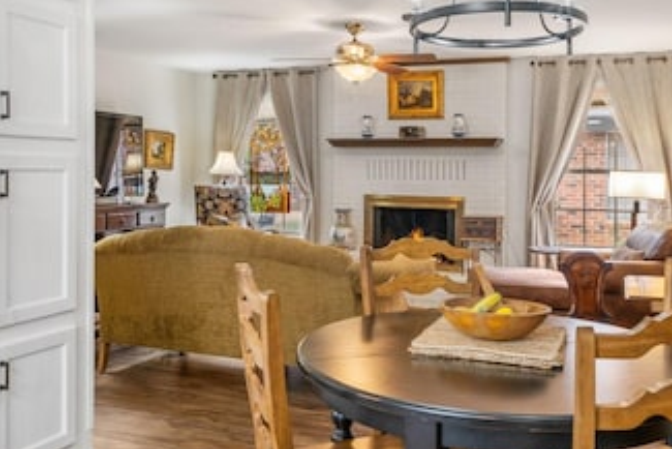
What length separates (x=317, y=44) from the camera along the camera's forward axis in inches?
264

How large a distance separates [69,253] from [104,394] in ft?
4.84

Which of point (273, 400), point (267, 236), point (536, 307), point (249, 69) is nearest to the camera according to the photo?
point (273, 400)

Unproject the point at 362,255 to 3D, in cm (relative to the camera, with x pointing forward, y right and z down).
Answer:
(279, 11, 11)

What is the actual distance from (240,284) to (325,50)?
5490 millimetres

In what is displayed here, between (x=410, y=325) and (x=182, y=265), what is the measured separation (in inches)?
87.6

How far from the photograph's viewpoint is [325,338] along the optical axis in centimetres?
228

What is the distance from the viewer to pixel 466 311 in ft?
6.65

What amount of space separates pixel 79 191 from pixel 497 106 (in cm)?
526

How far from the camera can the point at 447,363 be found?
1941 millimetres

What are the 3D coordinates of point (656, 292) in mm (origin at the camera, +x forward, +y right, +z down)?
(4357, 1971, 415)

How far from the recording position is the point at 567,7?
2.16 metres

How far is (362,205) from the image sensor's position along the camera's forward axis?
26.4ft

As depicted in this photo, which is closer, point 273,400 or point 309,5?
point 273,400

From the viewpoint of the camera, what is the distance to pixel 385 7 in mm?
5108

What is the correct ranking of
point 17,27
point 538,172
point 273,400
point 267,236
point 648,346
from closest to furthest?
point 648,346, point 273,400, point 17,27, point 267,236, point 538,172

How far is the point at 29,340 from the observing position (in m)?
2.93

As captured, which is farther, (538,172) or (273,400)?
(538,172)

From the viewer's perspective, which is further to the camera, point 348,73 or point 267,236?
point 348,73

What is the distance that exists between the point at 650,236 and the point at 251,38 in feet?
12.4

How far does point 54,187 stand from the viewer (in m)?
2.99

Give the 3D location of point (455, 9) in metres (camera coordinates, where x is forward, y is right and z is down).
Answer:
(2.13, 0.37, -0.66)

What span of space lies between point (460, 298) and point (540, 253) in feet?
13.6
